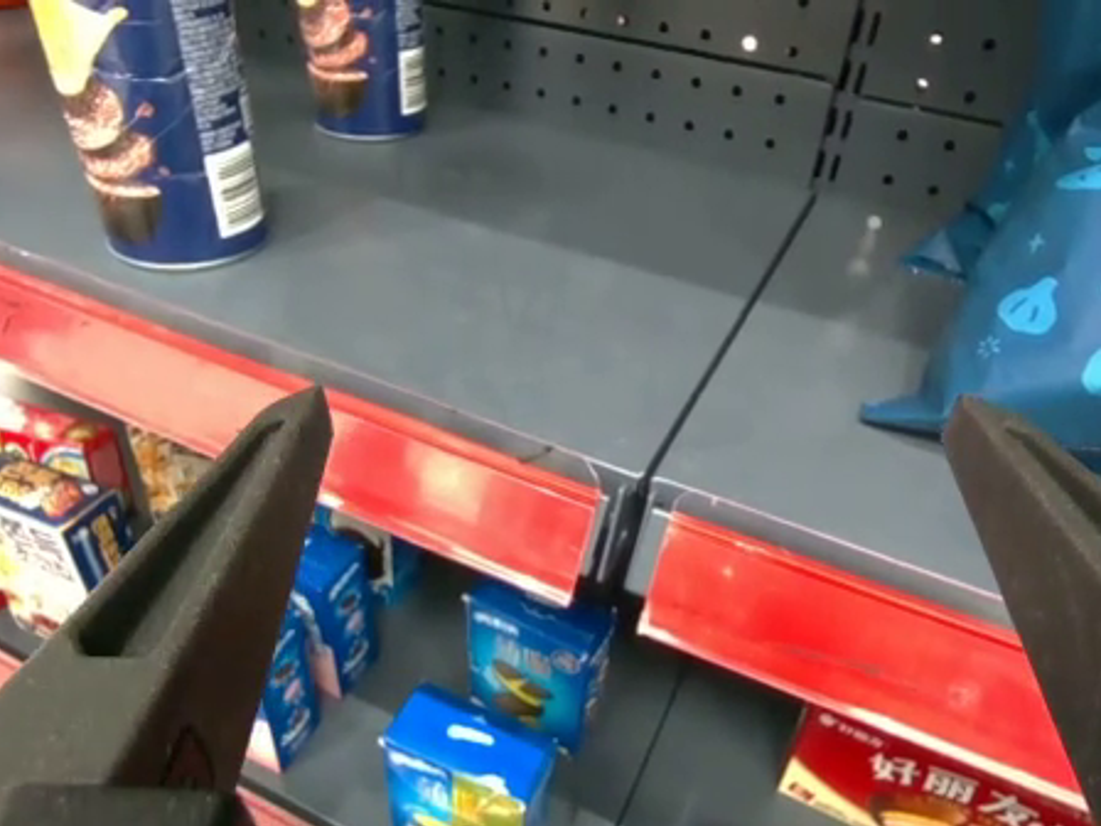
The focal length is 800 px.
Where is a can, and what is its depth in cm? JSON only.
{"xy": [143, 52], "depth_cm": 27.6}
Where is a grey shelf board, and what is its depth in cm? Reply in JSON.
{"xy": [505, 271], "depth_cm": 35.4}
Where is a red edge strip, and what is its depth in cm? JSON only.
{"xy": [478, 505], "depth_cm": 27.0}
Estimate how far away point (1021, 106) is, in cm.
40.7
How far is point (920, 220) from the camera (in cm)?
44.4
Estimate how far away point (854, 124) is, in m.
0.44
